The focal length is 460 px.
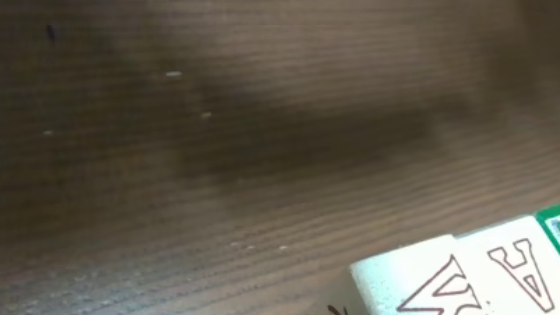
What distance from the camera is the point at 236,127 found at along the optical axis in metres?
0.17

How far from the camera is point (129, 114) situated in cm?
15.8

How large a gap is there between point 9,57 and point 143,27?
0.04 metres

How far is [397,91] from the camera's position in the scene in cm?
21.0

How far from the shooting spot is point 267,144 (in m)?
0.18

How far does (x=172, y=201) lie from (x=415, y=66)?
13.1 centimetres

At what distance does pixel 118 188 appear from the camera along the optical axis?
154 mm

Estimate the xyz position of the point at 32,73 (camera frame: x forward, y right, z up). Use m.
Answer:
(0.147, -0.075, 0.025)

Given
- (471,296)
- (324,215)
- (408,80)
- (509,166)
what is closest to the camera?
(471,296)

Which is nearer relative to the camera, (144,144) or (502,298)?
(502,298)

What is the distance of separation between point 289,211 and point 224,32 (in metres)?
0.07

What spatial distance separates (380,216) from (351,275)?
116mm

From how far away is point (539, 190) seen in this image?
253 mm

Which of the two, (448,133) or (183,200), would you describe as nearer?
(183,200)

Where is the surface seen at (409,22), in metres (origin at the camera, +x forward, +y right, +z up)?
(0.217, 0.063, 0.065)

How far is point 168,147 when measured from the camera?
16.2 cm

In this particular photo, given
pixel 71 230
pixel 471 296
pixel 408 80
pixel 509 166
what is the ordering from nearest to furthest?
pixel 471 296, pixel 71 230, pixel 408 80, pixel 509 166

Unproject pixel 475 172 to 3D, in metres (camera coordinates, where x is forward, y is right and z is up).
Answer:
(0.230, 0.103, -0.008)

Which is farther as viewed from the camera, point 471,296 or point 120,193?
point 120,193

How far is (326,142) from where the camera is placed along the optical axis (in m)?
0.19

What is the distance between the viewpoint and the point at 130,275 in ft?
0.50

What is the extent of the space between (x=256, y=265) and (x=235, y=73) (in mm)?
73

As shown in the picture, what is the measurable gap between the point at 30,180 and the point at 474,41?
213mm
